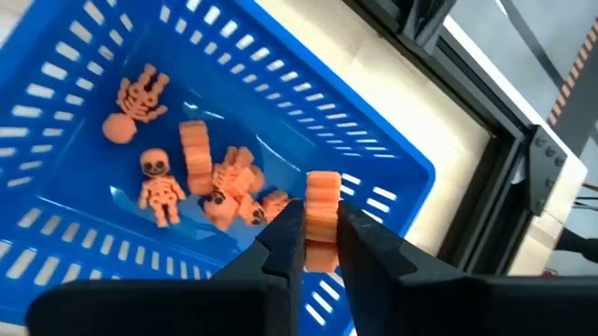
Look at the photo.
The gripper tips — how far from the orange ribbed trinket at pixel <321, 202>? (Unit: centimetres)
-> 1.2 centimeters
Question for the scene: gripper goes 9 centimeters ahead in its facing direction — is the blue basket at pixel <392, 163> still beyond it?
Options: Yes | No
-> No
How should I move — left/right, up/down — so the gripper aims at the blue basket at pixel <392, 163>?
Options: 3.8 centimeters to the right, then 0.3 centimeters up | 3.8 centimeters to the left, then 0.3 centimeters up
-> 3.8 centimeters to the right, then 0.3 centimeters up
